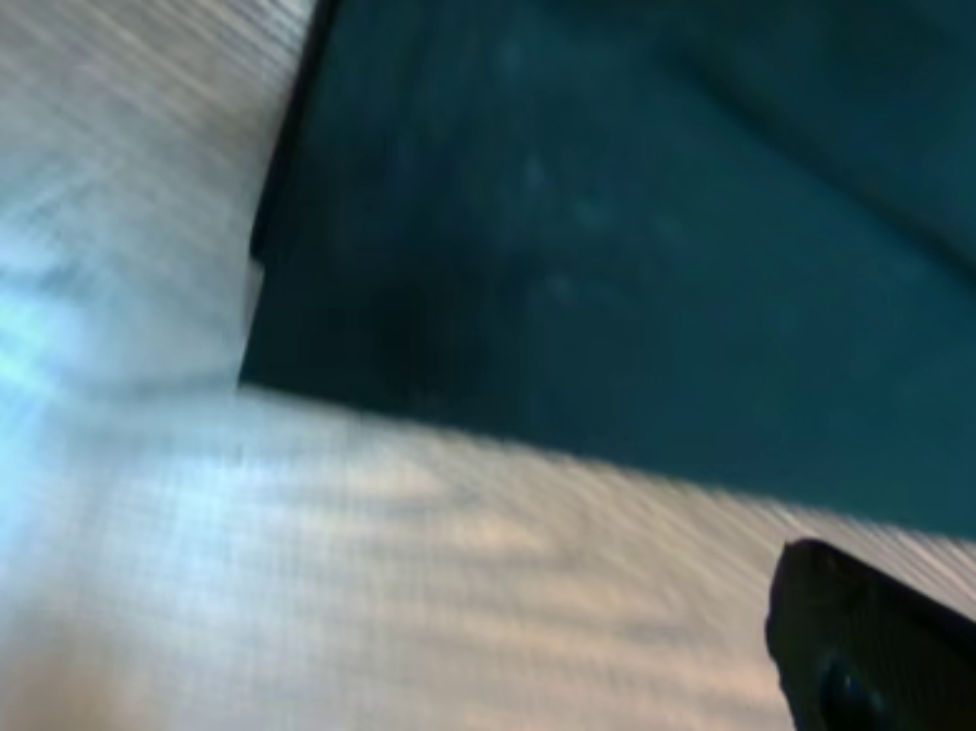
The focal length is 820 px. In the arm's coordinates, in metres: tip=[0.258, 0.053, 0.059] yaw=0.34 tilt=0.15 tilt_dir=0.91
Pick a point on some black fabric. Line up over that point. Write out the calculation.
Black fabric: at (727, 200)
Spot straight below the gripper: (333, 313)
Error right in the image ≈ 0.079 m
Error up in the image ≈ 0.022 m
Image right, in the arm's axes = (cos(yaw), sin(yaw)) = (cos(0.34), sin(0.34)) = (0.943, 0.333)
Image up, in the arm's axes = (-sin(yaw), cos(yaw)) = (-0.333, 0.943)
Move = error right · image right + error up · image up = 0.079 · (0.943, 0.333) + 0.022 · (-0.333, 0.943) = (0.067, 0.047) m
Goal = tip + move = (0.258, 0.053) + (0.067, 0.047) = (0.325, 0.100) m
Length of the move = √(0.067² + 0.047²) = 0.082 m
Lined up before the move (within 0.02 m)? 0.082 ≥ 0.02, so no
